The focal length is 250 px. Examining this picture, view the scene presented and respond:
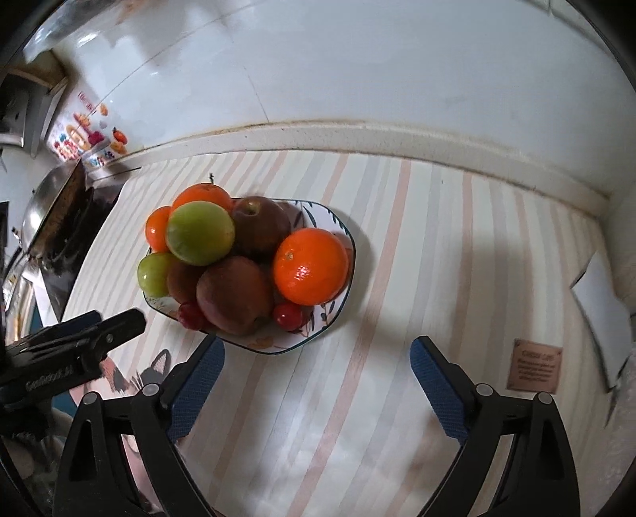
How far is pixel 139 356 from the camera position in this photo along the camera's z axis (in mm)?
252

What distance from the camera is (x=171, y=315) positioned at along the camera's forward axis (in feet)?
0.759

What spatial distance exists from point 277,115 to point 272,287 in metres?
0.257

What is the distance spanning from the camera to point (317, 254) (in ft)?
0.606

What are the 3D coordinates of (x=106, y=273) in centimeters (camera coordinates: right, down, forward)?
(-40.1, 0.6, 34.5)

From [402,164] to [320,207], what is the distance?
0.135m

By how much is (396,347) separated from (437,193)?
0.183 meters

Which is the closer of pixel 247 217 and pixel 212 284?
pixel 212 284

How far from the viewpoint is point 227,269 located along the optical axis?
0.191 m

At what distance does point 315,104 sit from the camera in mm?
272

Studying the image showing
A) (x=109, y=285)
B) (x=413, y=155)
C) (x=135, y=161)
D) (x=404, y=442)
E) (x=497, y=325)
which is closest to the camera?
(x=404, y=442)

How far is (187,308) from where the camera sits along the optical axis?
0.206 meters

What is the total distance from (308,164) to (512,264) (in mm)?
286

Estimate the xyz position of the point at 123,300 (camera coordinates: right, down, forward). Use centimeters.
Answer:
(-30.5, 4.7, 30.2)

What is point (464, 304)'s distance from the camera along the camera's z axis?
0.199 meters

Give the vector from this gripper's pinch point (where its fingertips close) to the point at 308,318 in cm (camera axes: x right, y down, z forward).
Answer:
(-0.7, 0.5, 8.3)

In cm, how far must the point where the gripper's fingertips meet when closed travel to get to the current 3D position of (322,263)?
6.9

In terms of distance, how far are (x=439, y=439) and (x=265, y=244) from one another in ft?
0.767

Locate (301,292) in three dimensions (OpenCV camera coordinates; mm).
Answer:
(-11, 17, 190)

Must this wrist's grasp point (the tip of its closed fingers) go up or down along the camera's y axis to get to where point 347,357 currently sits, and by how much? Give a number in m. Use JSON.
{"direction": "down", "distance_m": 0.040}

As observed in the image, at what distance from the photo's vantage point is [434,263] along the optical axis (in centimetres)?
22.3

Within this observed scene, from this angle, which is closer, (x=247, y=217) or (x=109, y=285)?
(x=247, y=217)

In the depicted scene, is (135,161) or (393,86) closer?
(393,86)

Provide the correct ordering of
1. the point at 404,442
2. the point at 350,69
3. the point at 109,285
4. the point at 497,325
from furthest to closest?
the point at 109,285 → the point at 350,69 → the point at 497,325 → the point at 404,442

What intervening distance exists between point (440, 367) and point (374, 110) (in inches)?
11.50

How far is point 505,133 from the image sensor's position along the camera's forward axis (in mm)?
196

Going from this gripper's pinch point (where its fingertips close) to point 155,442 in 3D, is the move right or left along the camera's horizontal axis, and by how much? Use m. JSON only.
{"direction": "left", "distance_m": 0.046}
